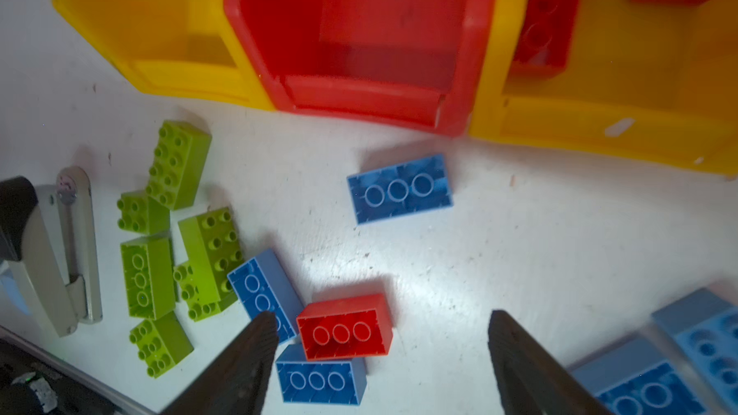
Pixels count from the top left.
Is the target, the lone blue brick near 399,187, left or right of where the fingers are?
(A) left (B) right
(B) right
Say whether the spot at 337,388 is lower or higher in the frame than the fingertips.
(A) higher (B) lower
(B) lower
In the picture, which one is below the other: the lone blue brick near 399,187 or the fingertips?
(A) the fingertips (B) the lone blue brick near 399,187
(A) the fingertips
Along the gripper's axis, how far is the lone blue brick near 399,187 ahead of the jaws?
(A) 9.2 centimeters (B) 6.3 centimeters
(A) 9.2 centimeters
